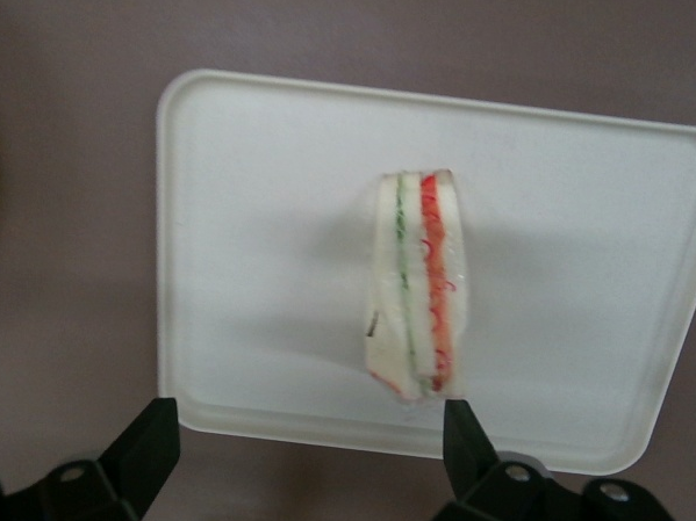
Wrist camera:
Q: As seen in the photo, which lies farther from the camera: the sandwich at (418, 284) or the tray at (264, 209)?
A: tray
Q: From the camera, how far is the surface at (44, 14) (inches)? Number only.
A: 11.3
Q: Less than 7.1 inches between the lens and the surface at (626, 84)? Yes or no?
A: No.
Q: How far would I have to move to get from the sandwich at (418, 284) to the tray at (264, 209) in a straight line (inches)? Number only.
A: 5.0
